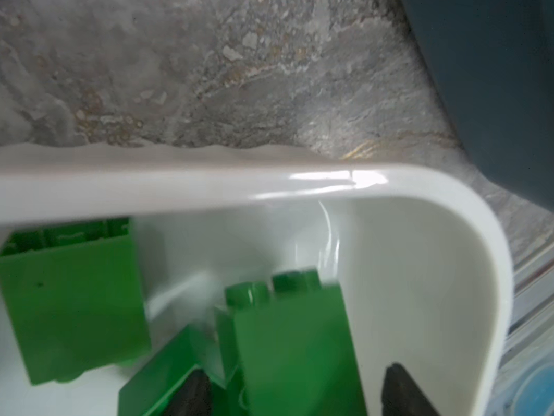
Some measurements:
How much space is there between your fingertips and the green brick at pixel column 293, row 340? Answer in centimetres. 1.4 cm
